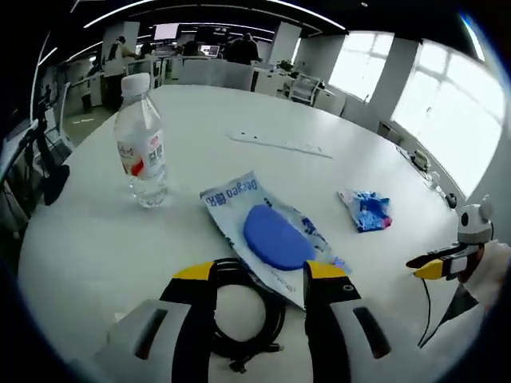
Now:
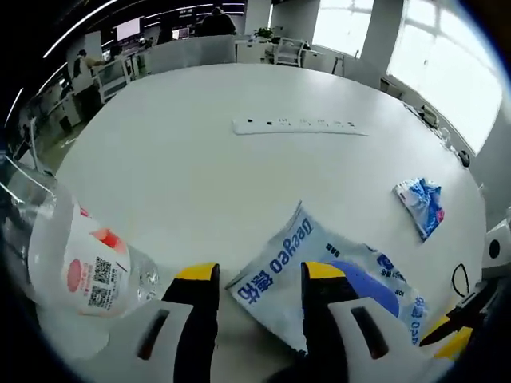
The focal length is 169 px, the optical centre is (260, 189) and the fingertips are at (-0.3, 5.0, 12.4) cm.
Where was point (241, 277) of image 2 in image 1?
[210, 192]
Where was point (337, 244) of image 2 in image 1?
[271, 200]
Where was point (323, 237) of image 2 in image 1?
[263, 194]
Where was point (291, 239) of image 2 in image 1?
[241, 184]
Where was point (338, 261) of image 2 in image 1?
[270, 209]
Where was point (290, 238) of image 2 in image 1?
[241, 183]
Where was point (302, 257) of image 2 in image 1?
[246, 197]
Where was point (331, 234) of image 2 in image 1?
[269, 194]
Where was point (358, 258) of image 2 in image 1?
[285, 213]
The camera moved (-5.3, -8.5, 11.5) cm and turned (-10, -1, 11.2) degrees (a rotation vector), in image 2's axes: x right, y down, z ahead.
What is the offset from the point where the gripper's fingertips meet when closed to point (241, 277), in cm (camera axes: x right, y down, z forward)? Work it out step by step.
Same point in image 1: (210, 192)
Lens distortion: too large to triangulate
Depth ≈ 10.8 cm
Right of the camera ≈ -1.4 cm
Down from the camera ≈ 6.3 cm
From the fingertips = (right, down, depth) − fingertips = (-1.4, 6.3, 10.8) − (-0.3, 5.0, 12.4) = (-1.1, 1.3, -1.6) cm
Would the fingertips close on that exact spot? maybe
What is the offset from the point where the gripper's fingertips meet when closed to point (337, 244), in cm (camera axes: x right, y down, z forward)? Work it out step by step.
Same point in image 1: (271, 200)
Lens distortion: too large to triangulate
Depth ≈ 14.4 cm
Right of the camera ≈ 7.4 cm
Down from the camera ≈ 5.3 cm
From the fingertips = (right, down, depth) − fingertips = (7.4, 5.3, 14.4) − (-0.3, 5.0, 12.4) = (7.7, 0.3, 2.0) cm
Would the fingertips close on that exact spot? no
